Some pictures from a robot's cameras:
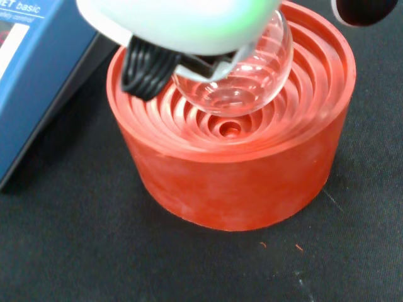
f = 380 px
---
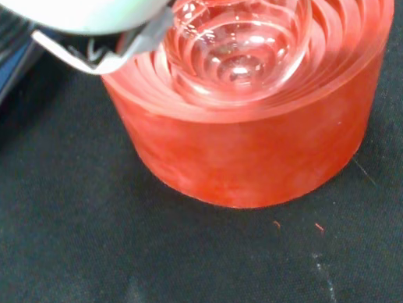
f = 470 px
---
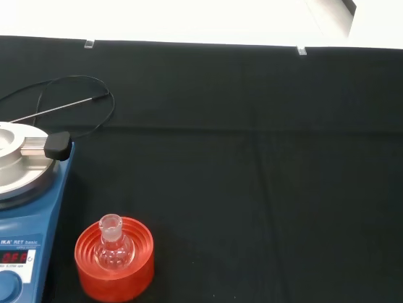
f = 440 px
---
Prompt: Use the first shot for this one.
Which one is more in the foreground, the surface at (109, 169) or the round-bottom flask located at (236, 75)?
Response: The round-bottom flask located at (236, 75) is nearer the lens.

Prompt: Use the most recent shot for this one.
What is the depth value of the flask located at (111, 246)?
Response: About 20.8in from the camera.

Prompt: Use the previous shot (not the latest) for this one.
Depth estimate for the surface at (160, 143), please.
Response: Roughly 5.7in.

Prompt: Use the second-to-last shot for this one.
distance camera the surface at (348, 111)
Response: That's 5.4in.

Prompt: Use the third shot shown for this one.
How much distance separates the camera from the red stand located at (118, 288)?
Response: Somewhere near 20.6in.

